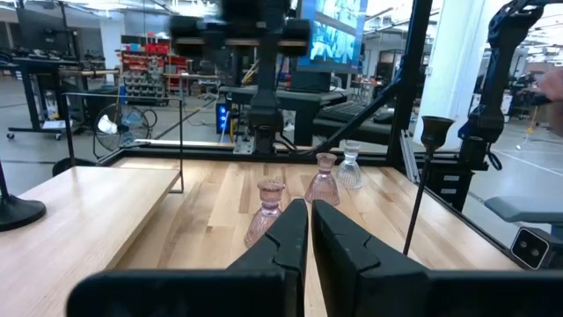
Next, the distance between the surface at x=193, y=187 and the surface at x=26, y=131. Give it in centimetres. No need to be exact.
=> Around 350 centimetres
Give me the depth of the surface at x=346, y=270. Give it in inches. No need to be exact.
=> Around 3 inches
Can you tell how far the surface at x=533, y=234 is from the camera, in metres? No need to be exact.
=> Around 0.44 metres
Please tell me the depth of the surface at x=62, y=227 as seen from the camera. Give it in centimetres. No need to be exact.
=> Around 35 centimetres
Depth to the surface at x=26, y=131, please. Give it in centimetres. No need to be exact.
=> Around 298 centimetres
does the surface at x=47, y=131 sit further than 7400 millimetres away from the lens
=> No
